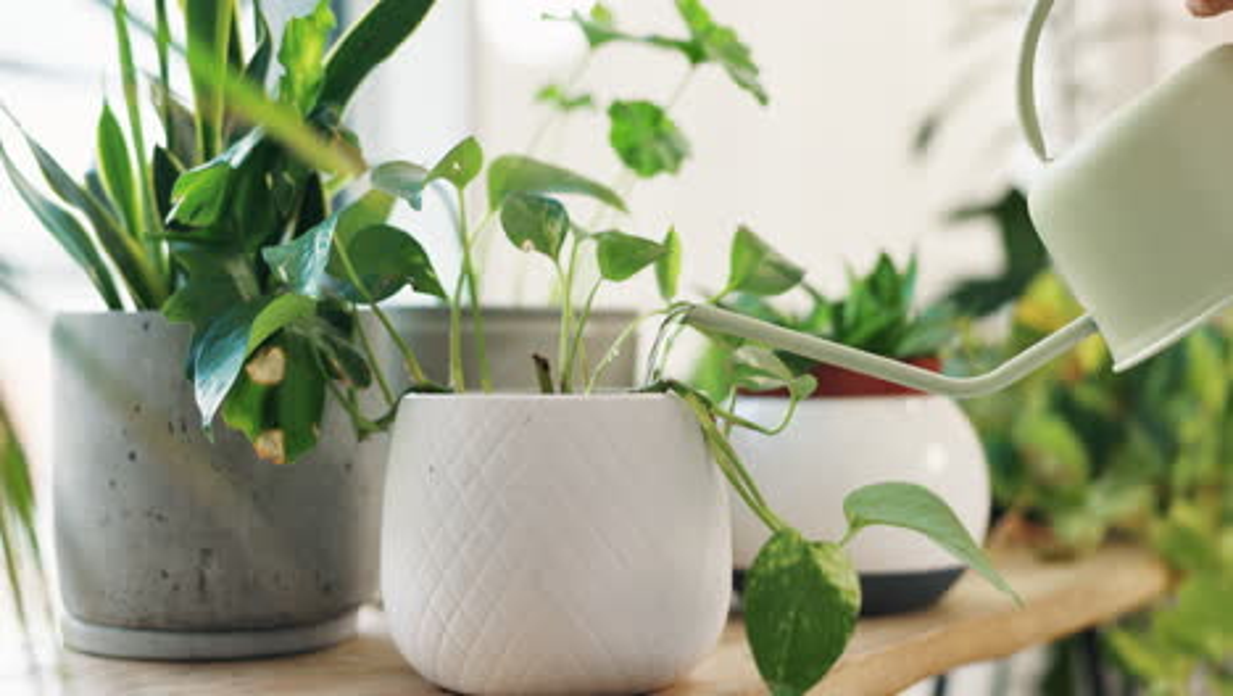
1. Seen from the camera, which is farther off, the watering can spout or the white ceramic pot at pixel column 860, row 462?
Of the watering can spout and the white ceramic pot at pixel column 860, row 462, the more distant from the viewpoint is the white ceramic pot.
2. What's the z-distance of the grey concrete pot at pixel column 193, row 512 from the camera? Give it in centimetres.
The distance from the camera to the grey concrete pot at pixel column 193, row 512 is 90.0cm.
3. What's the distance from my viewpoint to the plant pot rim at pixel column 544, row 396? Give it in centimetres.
In camera coordinates, the plant pot rim at pixel column 544, row 396 has a depth of 82.1cm.
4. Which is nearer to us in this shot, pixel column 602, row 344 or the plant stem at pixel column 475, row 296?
Comparing pixel column 602, row 344 and the plant stem at pixel column 475, row 296, the smaller distance from the camera belongs to the plant stem at pixel column 475, row 296.
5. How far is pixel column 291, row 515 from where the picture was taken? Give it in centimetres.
Looking through the camera, pixel column 291, row 515 is about 91.9cm away.
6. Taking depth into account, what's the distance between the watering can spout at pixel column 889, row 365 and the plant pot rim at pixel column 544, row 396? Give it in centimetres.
The distance separating the watering can spout at pixel column 889, row 365 and the plant pot rim at pixel column 544, row 396 is roughly 15.4cm.
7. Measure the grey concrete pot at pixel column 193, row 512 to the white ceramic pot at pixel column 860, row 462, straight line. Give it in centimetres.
Going straight from the grey concrete pot at pixel column 193, row 512 to the white ceramic pot at pixel column 860, row 462 covers 35.3cm.
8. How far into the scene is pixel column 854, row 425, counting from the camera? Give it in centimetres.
In this image, the depth of pixel column 854, row 425 is roughly 102.6cm.
